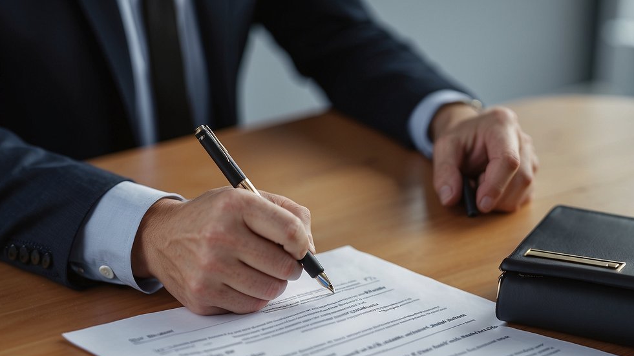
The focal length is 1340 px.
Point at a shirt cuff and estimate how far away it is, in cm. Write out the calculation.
Location: (115, 236)
Edges: (97, 280), (136, 183)
Size in the image = √((136 − 97)² + (280 − 183)²) = 105 px
Real size ≈ 6.7 cm
Distance from the camera = focal length × real size / size in the image = 1340 × 6.7 / 105 = 85.5 cm
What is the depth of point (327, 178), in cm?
109.4
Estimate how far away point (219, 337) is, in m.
0.78
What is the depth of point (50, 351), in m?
0.77
